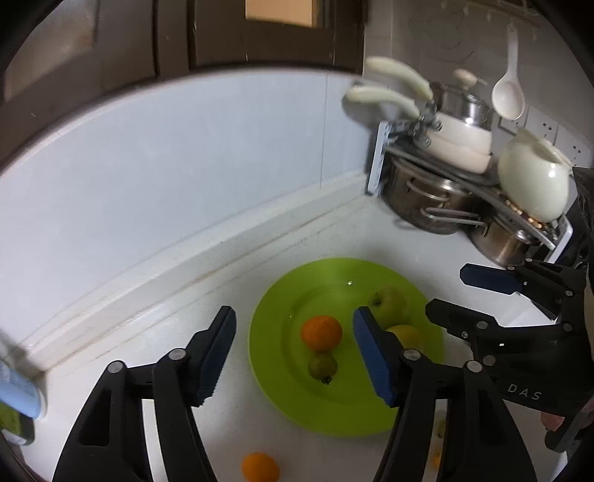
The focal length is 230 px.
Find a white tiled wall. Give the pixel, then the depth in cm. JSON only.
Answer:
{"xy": [185, 156], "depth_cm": 21.3}

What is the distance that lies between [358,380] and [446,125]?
402 millimetres

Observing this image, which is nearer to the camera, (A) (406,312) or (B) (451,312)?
(B) (451,312)

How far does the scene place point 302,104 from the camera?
0.883ft

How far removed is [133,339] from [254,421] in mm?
184

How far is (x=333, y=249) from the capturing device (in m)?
0.352

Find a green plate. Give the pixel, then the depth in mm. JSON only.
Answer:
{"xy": [281, 377], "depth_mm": 198}

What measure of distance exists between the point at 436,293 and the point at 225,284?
304 mm

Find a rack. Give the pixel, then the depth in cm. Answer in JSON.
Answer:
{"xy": [378, 159], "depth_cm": 39.7}

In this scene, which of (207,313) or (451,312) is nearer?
(451,312)

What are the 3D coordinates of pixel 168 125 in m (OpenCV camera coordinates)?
(-0.127, -0.128, 0.179)

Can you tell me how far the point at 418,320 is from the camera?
240mm

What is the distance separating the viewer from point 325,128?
0.321m

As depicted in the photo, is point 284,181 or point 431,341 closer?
point 431,341

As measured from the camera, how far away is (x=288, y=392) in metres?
0.186

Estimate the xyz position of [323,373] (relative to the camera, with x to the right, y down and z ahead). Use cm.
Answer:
(2.7, 11.4, 19.2)

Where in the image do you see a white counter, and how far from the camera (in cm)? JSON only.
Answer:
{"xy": [156, 326], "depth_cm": 24.4}

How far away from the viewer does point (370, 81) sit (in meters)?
0.320

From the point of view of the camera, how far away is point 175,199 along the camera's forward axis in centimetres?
23.4

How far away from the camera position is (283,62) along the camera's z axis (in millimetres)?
266

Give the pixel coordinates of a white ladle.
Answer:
[509,92]

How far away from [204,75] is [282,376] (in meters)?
0.326
